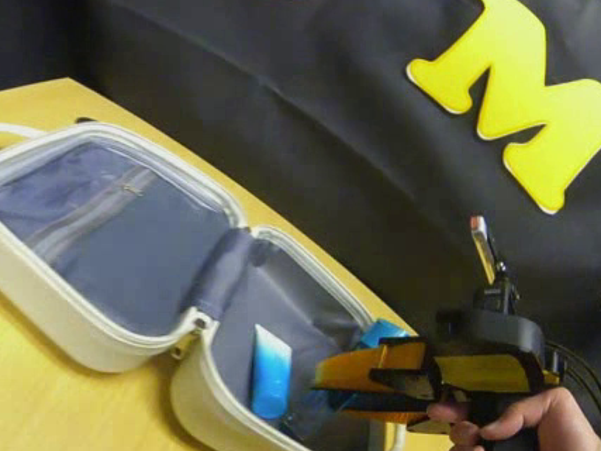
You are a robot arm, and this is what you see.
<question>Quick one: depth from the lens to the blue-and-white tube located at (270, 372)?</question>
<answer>389 millimeters.</answer>
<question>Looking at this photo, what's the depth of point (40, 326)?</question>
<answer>246 millimeters.</answer>
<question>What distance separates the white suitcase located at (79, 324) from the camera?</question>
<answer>238 millimeters.</answer>
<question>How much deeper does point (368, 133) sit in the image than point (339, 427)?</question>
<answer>337 millimeters.</answer>
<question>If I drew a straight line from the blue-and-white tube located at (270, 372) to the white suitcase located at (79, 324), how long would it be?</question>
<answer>205 millimeters.</answer>
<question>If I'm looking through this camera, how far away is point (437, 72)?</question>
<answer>649 millimeters.</answer>
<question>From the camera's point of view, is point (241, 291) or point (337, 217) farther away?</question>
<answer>Point (337, 217).</answer>
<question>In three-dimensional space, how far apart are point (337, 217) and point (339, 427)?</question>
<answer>463 millimeters.</answer>
